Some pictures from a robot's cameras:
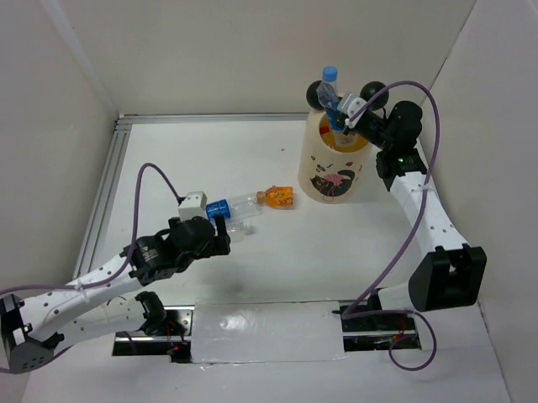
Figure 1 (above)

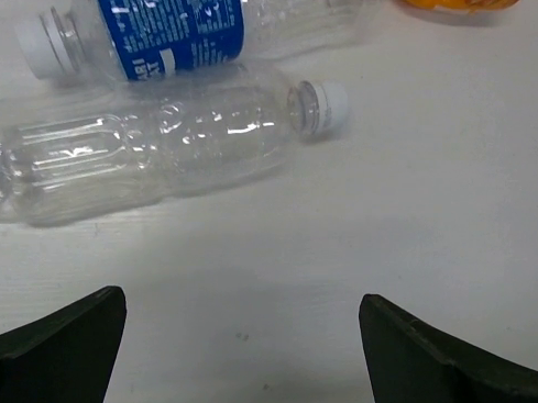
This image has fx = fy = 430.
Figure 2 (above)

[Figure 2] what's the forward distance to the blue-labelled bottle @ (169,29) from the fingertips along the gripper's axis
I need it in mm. 142 mm from the fingertips.
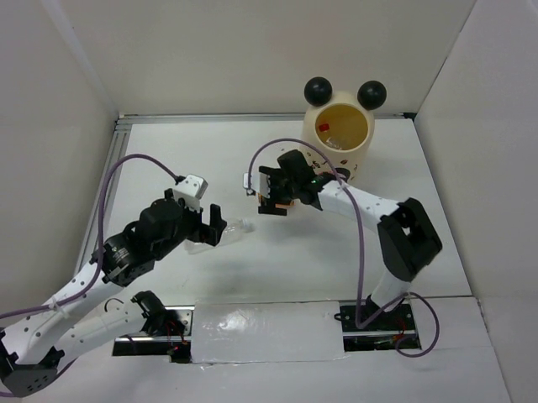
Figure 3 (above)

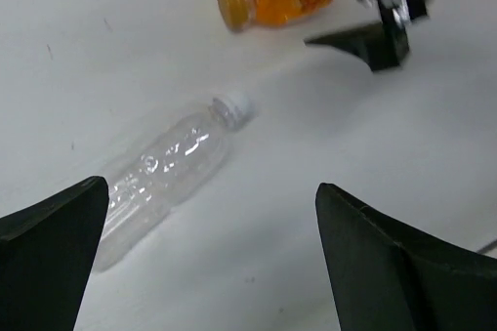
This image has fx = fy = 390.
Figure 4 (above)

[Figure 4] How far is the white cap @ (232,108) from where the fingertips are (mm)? The white cap @ (232,108) is 208 mm away.
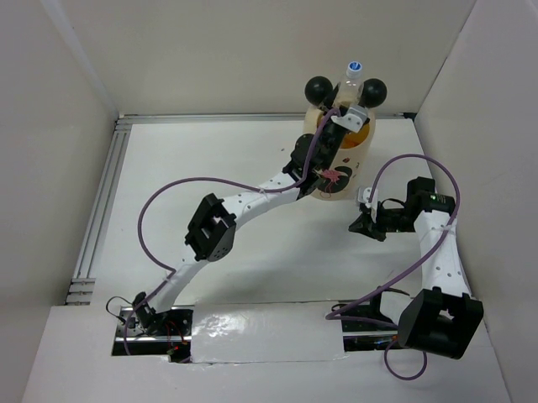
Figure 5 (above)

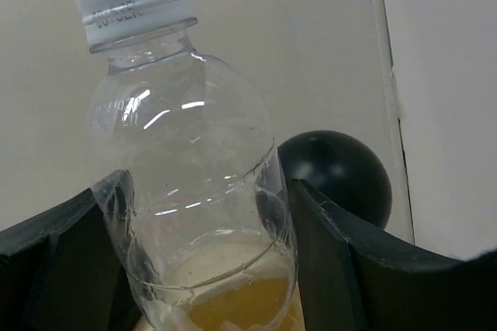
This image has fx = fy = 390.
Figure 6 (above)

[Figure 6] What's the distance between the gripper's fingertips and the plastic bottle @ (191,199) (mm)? Around 33 mm to the plastic bottle @ (191,199).
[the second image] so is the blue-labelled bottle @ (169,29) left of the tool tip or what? Yes.
